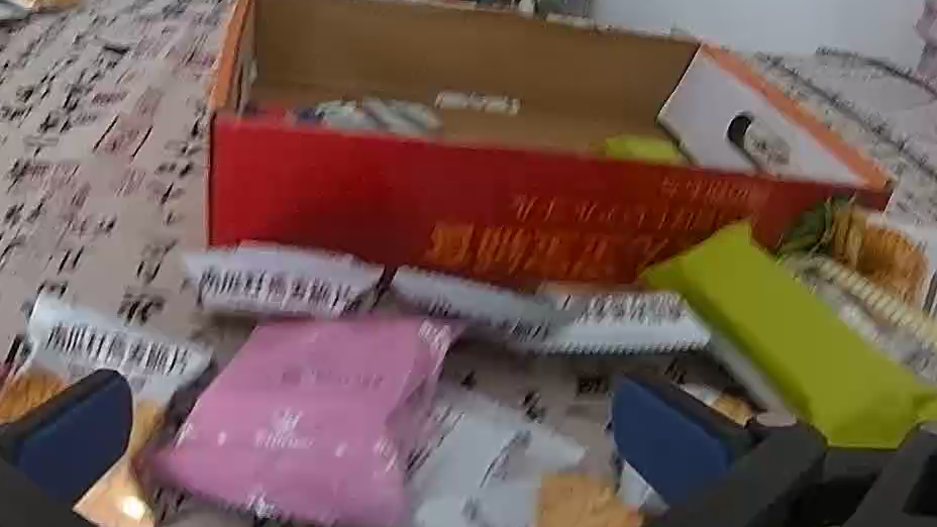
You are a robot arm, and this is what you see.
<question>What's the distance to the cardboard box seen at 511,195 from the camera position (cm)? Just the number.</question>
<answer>29.1</answer>
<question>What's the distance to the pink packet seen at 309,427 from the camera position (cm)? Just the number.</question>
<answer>19.8</answer>
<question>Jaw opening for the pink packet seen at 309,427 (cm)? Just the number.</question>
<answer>6.3</answer>
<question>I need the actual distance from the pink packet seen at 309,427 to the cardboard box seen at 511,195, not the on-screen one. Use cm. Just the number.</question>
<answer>13.3</answer>
